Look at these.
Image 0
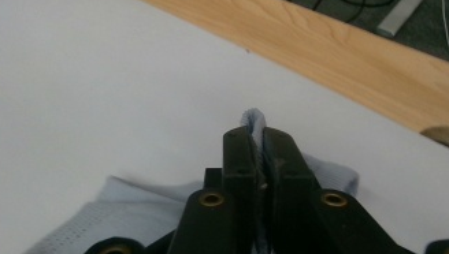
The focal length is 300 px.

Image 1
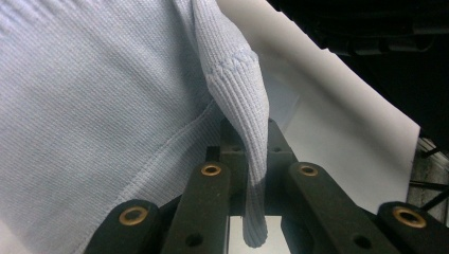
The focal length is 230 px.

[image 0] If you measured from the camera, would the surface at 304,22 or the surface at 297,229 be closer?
surface at 297,229
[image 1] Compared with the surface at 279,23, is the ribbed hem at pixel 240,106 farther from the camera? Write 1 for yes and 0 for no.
0
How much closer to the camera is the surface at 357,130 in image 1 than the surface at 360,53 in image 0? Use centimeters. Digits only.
4.9
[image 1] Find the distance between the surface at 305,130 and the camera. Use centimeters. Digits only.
18.3
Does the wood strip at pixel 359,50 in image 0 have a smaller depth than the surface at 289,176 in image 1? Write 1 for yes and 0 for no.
0
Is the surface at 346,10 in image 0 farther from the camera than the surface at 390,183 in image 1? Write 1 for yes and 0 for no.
1
